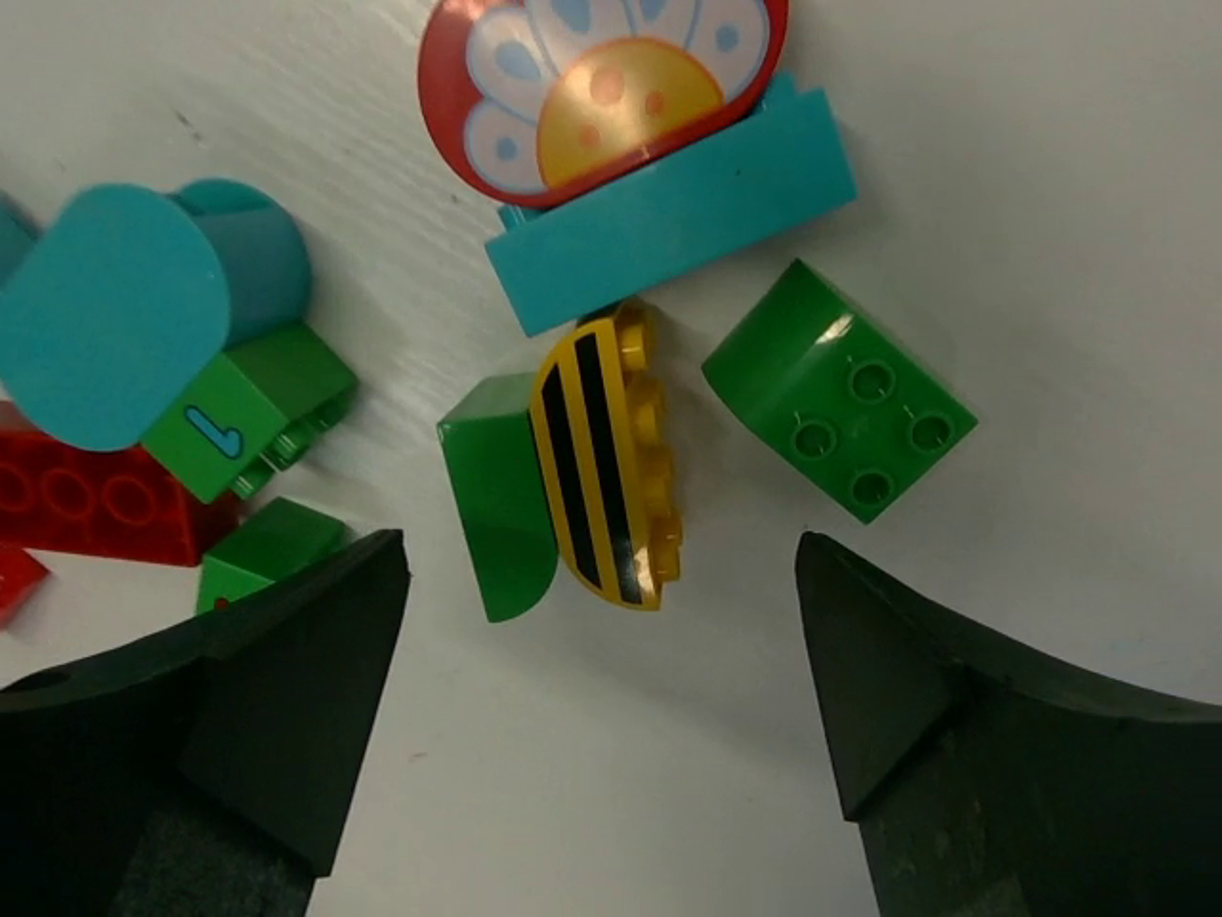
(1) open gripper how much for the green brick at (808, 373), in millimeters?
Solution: ~30 mm
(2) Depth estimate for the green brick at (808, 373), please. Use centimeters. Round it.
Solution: ~15 cm
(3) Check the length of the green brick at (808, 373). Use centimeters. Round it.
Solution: ~5 cm
